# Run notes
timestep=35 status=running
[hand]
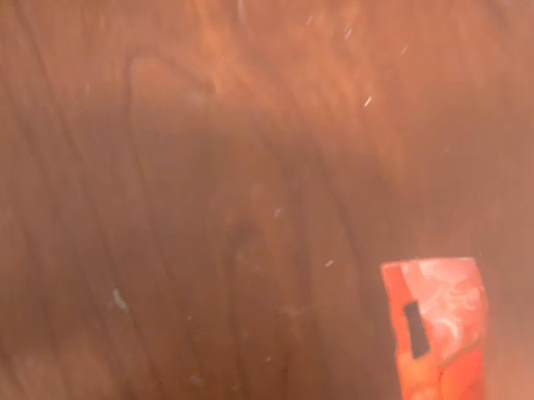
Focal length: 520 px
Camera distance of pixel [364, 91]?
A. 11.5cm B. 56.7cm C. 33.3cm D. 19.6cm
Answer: D
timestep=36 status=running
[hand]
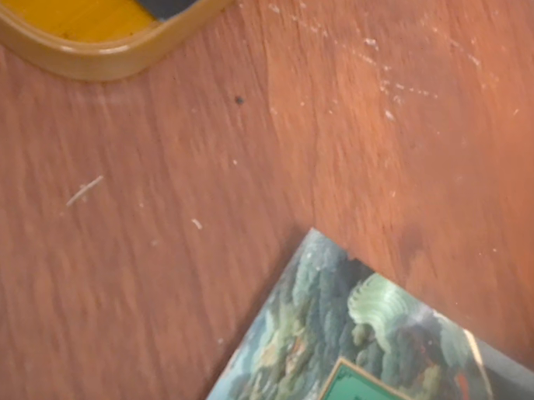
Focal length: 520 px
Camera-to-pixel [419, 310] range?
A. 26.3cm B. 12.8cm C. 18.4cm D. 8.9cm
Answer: B
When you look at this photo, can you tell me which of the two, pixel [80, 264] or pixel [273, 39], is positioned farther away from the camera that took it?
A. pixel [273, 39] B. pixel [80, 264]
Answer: A
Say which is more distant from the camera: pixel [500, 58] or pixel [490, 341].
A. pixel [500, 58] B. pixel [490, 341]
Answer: A
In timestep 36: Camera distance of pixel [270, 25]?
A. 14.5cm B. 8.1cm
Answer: A
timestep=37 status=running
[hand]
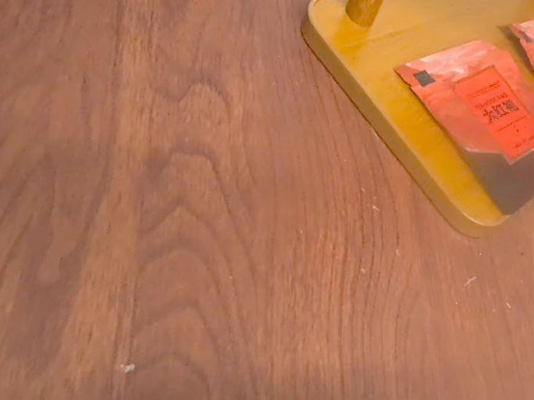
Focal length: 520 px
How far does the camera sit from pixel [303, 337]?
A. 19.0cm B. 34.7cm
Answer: A
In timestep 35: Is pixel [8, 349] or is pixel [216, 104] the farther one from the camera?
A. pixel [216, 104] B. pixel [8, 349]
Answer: A
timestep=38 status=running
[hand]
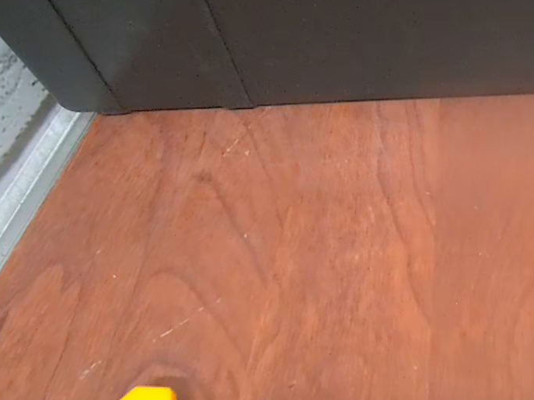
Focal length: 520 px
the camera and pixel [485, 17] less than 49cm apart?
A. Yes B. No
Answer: A
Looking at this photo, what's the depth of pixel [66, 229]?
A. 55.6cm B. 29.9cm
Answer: B
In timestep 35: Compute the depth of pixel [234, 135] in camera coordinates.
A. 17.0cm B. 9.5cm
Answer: A
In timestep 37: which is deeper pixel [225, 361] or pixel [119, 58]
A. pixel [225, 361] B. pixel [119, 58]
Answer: B
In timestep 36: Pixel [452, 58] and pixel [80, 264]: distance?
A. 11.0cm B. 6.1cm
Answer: A
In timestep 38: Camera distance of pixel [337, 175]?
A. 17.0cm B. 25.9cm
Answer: B
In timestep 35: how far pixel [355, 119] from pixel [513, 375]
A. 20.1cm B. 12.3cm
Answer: B
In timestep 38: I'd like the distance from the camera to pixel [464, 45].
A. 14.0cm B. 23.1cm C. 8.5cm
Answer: B
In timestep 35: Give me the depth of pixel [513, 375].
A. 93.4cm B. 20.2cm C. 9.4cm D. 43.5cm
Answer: B
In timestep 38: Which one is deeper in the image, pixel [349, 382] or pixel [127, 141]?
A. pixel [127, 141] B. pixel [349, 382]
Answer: A
